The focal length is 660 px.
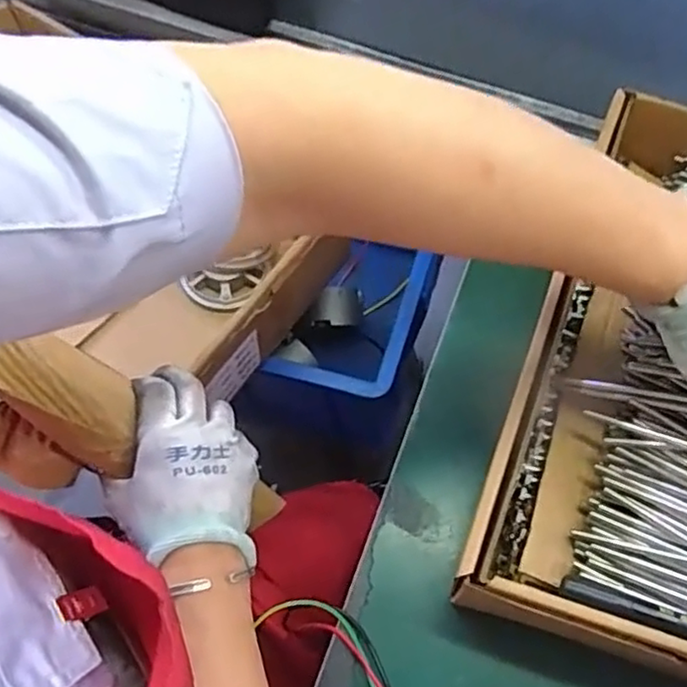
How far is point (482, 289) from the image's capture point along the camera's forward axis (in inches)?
21.10

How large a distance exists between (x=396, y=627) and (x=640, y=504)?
0.175 m

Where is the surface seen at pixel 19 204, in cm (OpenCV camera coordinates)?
(-8.6, -3.6, 20.0)

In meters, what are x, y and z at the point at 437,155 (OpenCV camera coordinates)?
(0.036, -0.069, 0.256)

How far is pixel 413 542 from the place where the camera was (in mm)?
428

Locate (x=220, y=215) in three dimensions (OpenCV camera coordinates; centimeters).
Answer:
(-4.0, -4.1, 23.8)

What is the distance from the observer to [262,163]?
23.9cm

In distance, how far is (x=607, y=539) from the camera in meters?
0.359

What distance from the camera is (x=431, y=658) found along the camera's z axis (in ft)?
1.295

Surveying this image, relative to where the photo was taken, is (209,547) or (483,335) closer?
(209,547)

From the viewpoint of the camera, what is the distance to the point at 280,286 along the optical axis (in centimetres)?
55.0

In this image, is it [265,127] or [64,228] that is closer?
[64,228]

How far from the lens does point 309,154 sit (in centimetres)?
24.0

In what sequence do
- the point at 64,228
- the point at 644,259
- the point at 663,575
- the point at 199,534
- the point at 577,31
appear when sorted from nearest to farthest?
the point at 64,228 < the point at 644,259 < the point at 663,575 < the point at 199,534 < the point at 577,31

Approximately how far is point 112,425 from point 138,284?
22.9 centimetres

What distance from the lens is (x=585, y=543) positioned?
36.1cm

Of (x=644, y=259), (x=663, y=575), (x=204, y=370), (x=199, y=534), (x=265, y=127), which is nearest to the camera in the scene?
(x=265, y=127)

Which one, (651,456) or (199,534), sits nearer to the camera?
(651,456)

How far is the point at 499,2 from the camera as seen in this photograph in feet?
2.117

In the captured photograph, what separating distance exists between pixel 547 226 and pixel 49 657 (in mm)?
263

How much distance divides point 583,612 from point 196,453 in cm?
25.9

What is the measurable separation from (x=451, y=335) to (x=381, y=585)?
0.218 m

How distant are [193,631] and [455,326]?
30.6cm
